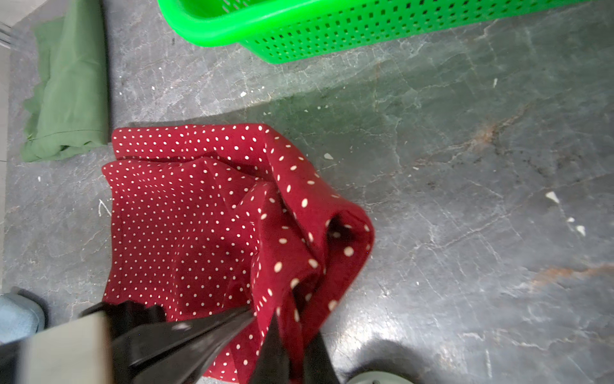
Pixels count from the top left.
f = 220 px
[request] Please tell me the depth of the olive green skirt seen at (69, 93) as seen from the camera. [mm] Number only.
[reply] 310
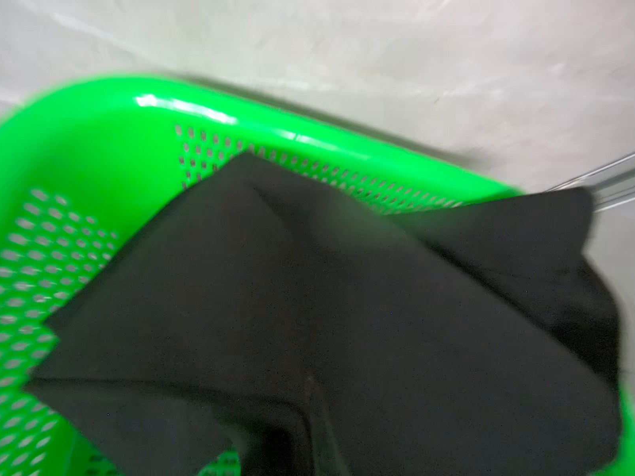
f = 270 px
[request] Please tell me the depth of the point at (582, 376) as seen from the camera. [mm] Number only.
[reply] 150
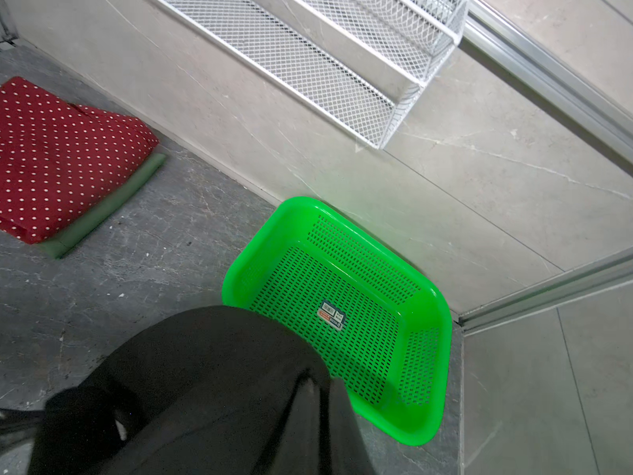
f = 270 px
[request] Please tell me the depth of the folded olive green skirt seen at (102, 210) as seen from the camera. [mm] Number only.
[reply] 432
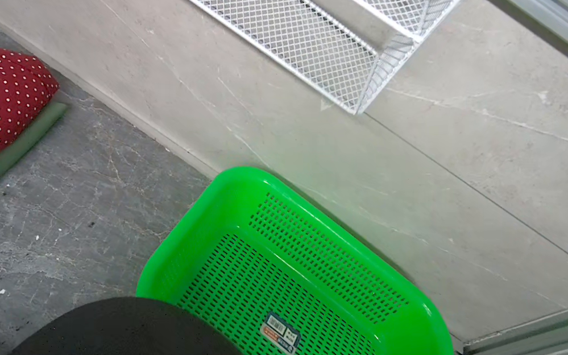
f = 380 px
[request] Please tell me the depth of the point at (480, 151) as seen from the camera. [mm] Number only.
[reply] 458
